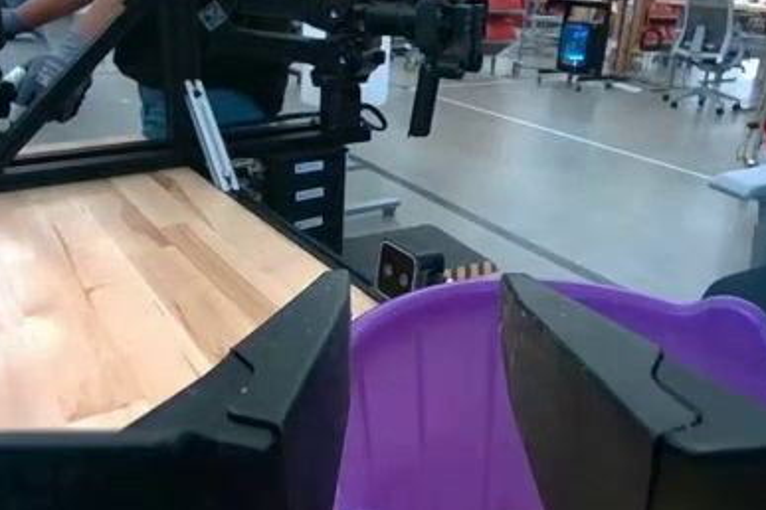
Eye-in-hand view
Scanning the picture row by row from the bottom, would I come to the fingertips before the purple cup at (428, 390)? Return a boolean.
false

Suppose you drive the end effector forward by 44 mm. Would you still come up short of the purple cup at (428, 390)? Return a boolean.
true

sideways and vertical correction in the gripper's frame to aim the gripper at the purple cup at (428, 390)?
12 mm to the right, 100 mm down

